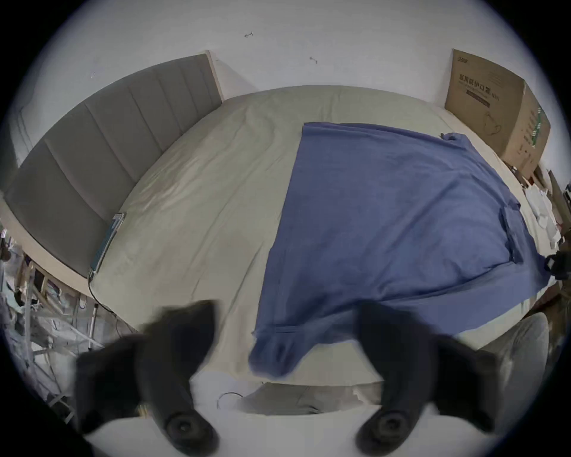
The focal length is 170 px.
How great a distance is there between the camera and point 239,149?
34.6 cm

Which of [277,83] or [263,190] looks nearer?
[263,190]

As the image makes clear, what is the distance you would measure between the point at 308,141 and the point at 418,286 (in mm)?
321

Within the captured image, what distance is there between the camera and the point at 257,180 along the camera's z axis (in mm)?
270

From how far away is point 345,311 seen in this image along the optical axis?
0.148 meters

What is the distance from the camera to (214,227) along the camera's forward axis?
23.0 cm

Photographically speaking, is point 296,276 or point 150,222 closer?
point 296,276

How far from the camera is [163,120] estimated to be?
1.435 ft

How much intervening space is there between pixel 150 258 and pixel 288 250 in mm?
226

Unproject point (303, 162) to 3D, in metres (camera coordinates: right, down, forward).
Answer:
(0.031, -0.117, 0.282)

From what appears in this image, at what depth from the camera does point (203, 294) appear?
6.97 inches

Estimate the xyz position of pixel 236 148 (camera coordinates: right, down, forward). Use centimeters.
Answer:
(-11.4, -18.6, 35.1)

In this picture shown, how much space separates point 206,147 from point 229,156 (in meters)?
0.125

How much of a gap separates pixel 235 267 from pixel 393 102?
0.864 m

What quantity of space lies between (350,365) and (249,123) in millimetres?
580

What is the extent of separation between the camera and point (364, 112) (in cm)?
41.2

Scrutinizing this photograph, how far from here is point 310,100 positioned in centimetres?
52.2

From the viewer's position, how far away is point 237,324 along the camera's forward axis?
0.510 ft

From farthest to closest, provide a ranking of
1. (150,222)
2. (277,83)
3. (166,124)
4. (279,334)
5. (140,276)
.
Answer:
(277,83)
(166,124)
(150,222)
(140,276)
(279,334)

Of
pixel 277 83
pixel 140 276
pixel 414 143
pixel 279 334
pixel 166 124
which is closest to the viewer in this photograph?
pixel 279 334

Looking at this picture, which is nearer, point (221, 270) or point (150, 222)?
point (221, 270)

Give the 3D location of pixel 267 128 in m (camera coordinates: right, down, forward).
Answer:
(-0.048, -0.261, 0.390)

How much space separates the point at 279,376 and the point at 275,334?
0.044m
